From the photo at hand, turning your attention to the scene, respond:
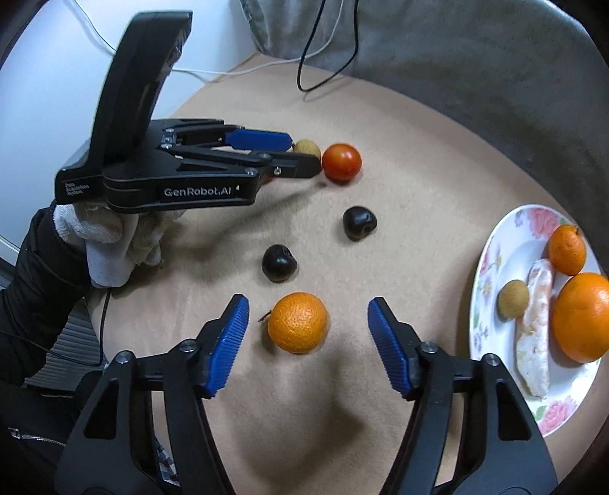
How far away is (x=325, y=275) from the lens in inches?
6.30

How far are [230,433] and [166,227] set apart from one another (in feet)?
0.518

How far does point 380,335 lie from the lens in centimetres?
9.6

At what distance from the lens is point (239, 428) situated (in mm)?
119

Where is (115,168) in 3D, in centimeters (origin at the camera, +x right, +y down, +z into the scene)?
(-9.2, -3.5, 8.1)

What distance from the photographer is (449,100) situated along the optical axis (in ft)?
0.609

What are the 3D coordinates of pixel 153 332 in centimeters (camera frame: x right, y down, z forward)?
(-13.1, 8.0, 15.9)

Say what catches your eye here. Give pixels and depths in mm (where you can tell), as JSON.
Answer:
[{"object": "small orange", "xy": [298, 323], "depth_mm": 120}, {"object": "small brown fruit", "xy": [514, 299]}, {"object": "flowery plate", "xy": [491, 263], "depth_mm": 115}, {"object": "tan worktop", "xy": [400, 160], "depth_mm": 189}]

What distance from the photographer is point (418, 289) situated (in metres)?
0.143

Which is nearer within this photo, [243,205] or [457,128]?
[243,205]

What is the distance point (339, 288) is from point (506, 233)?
0.420ft

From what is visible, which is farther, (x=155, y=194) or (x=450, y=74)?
(x=450, y=74)

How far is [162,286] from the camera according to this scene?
177 mm

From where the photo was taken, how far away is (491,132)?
0.169 metres

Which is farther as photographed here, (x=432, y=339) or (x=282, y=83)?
(x=282, y=83)

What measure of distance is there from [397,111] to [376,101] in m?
0.029

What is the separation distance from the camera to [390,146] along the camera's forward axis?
0.197 metres

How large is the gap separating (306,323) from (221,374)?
58 mm
